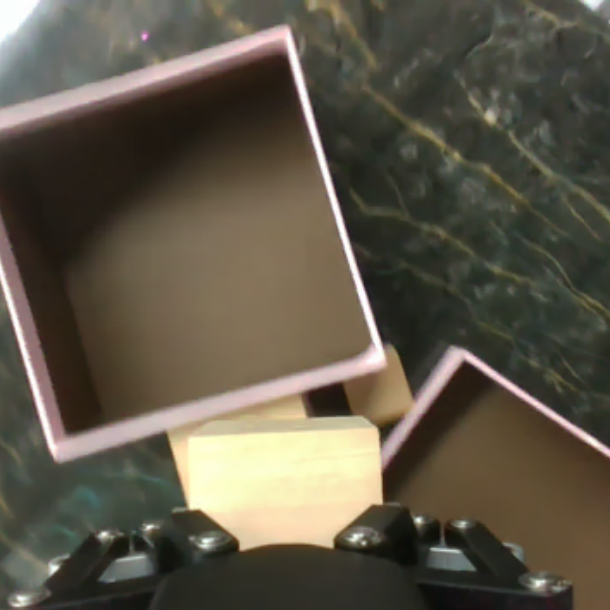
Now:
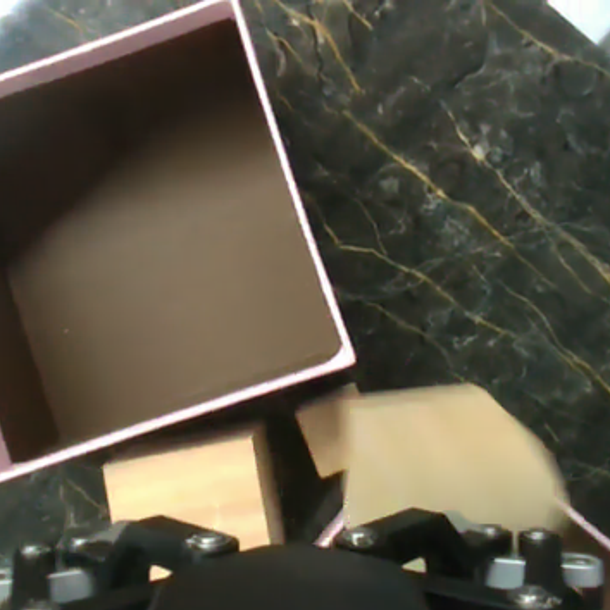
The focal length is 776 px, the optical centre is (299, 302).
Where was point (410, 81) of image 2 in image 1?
[424, 54]
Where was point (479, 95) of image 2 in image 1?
[489, 63]
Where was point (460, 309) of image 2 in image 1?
[480, 260]
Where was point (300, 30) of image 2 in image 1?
[318, 14]
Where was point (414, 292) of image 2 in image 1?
[436, 248]
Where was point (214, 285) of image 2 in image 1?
[251, 251]
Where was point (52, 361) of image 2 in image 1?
[105, 329]
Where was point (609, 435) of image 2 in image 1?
out of view
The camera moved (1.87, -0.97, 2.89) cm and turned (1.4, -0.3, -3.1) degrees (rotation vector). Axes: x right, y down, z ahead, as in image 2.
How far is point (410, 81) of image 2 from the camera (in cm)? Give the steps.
Match in image 1: (424, 54)
Lens distortion: small
Without the rotation = (424, 54) rotated by (-1.4, 0.3, 3.1) degrees = (440, 82)
Disparity in x = 440 - 410 = 30 px
Pixels from centre = 440 - 299 = 141 px
Depth = (focal length * move right - pixels from centre * move ahead) / disparity = (776 * 1.87 - 141 * 2.89) / 30 = (1451.12 - 407.49) / 30 = 1043.63 / 30 = 34.8 cm
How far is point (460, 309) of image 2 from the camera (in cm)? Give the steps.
Match in image 1: (480, 260)
Lens distortion: small
Without the rotation = (480, 260) rotated by (-1.4, 0.3, 3.1) degrees = (486, 289)
Disparity in x = 486 - 460 = 26 px
Pixels from centre = 486 - 299 = 187 px
Depth = (focal length * move right - pixels from centre * move ahead) / disparity = (776 * 1.87 - 187 * 2.89) / 26 = (1451.12 - 540.43) / 26 = 910.69 / 26 = 35.0 cm
